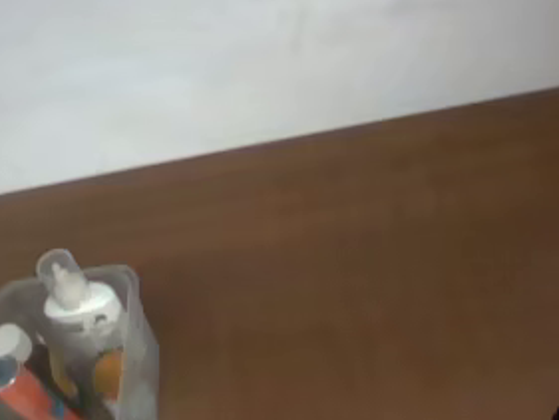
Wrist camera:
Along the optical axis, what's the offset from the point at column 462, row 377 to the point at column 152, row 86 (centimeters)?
Approx. 15.4 centimetres.
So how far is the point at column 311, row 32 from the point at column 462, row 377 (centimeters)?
Approx. 34.8 centimetres.
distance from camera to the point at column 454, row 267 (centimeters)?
Approx. 59.7 centimetres.
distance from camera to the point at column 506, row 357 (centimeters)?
Approx. 53.3 centimetres.
